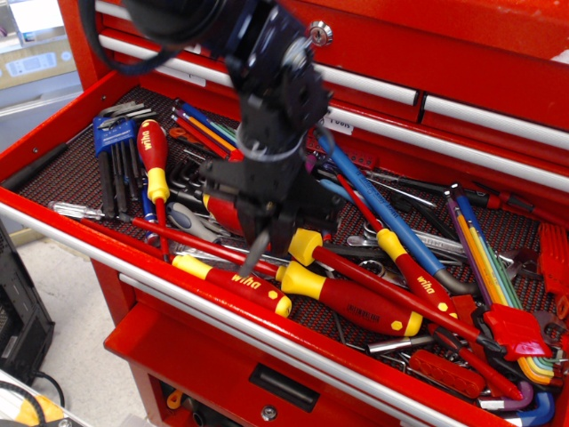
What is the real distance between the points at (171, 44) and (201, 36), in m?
0.014
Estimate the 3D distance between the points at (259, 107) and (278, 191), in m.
0.067
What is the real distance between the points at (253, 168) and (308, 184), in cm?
4.3
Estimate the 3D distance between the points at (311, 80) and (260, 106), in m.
0.032
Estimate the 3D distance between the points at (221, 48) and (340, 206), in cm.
15.1
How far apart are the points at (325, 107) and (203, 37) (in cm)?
13.2
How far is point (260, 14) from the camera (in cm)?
24.0
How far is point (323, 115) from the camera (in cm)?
32.4
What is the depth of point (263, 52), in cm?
24.3
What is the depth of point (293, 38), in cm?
25.7
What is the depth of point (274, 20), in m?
0.239
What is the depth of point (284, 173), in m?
0.333
